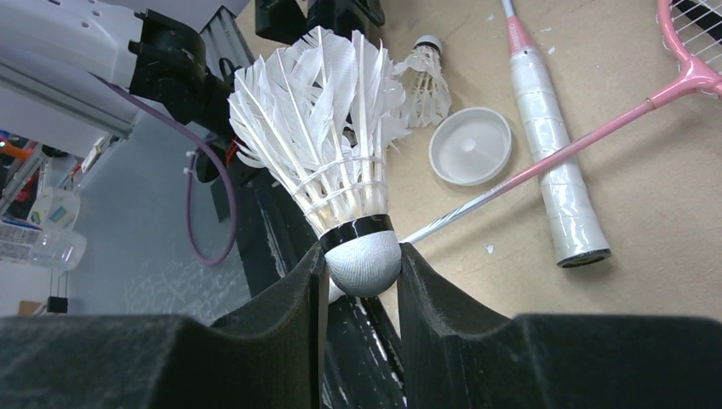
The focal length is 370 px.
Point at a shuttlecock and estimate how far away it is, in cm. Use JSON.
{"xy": [322, 80], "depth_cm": 11.5}
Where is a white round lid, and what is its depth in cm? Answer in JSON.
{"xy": [470, 146], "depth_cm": 29.5}
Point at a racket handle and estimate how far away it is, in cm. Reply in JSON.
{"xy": [580, 242], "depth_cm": 21.5}
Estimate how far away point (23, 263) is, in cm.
59.1
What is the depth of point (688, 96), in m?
0.229
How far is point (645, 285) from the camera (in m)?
0.213
